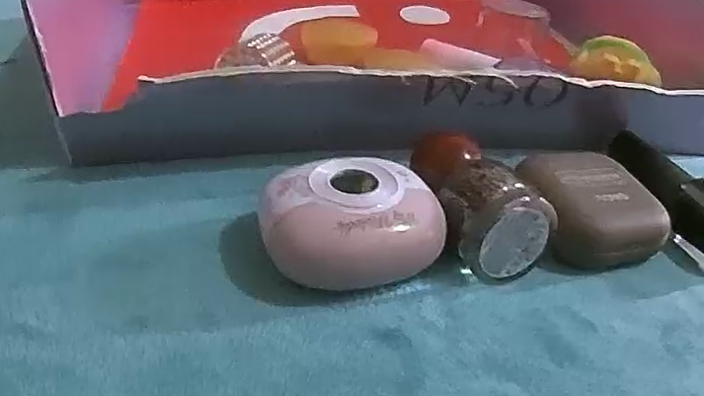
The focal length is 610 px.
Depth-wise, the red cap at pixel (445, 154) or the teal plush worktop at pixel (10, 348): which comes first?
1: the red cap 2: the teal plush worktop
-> 2: the teal plush worktop
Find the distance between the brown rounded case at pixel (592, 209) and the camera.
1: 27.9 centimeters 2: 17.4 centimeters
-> 2: 17.4 centimeters
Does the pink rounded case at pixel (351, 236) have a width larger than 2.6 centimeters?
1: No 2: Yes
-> 2: Yes
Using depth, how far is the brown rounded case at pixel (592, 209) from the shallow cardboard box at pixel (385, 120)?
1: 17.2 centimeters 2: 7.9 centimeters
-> 2: 7.9 centimeters
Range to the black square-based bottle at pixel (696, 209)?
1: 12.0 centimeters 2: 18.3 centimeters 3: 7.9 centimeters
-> 2: 18.3 centimeters
